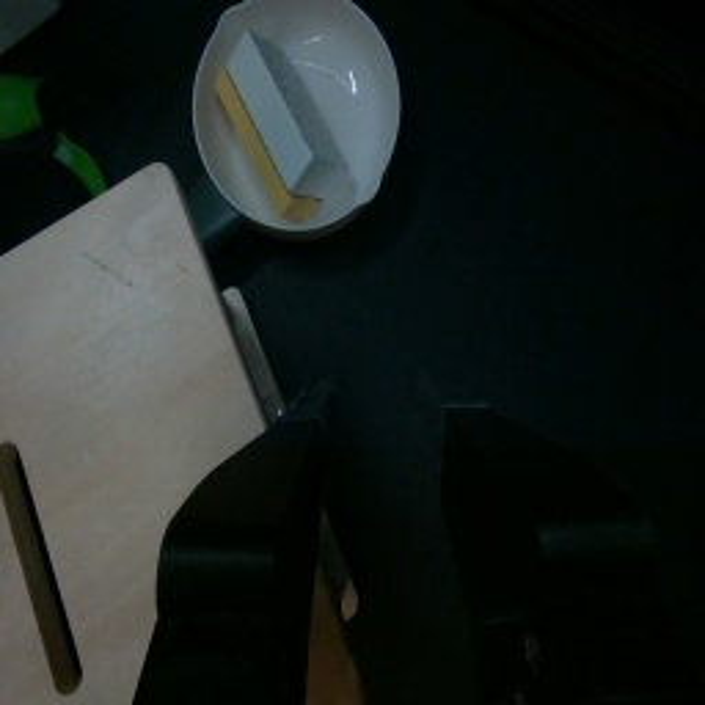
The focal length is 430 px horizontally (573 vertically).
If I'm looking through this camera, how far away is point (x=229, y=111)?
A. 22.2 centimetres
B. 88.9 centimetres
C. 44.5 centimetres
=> A
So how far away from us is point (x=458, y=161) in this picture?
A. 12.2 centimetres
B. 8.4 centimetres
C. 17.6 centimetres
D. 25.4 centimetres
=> D
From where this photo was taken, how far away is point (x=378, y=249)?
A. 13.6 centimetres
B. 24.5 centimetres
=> B
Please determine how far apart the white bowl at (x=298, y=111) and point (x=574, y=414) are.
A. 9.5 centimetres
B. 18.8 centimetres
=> B
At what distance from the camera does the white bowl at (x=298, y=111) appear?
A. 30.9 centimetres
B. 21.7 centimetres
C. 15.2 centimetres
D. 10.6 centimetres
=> B
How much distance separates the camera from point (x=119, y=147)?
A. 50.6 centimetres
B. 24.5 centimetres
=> B
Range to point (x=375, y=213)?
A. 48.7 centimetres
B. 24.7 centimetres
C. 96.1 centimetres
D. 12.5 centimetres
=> B
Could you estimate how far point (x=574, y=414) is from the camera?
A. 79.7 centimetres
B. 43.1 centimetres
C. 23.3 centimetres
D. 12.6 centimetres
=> C
